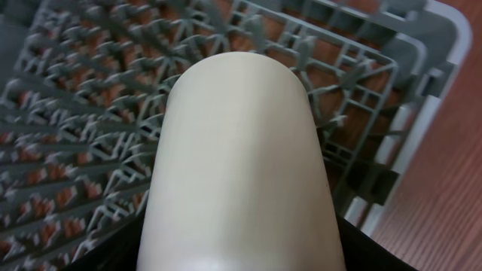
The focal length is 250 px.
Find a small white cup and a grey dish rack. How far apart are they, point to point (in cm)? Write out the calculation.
Small white cup: at (241, 150), depth ≈ 7.3 cm
Grey dish rack: at (89, 113), depth ≈ 31.6 cm
Offset across the image ≈ 19.7 cm
Depth offset = 31.6 − 7.3 = 24.3 cm
Distance = √(offset across the image² + depth offset²) = √(19.7² + 24.3²) = 31.3 cm
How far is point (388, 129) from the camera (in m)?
0.232
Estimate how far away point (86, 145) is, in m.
0.321
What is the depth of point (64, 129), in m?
0.330
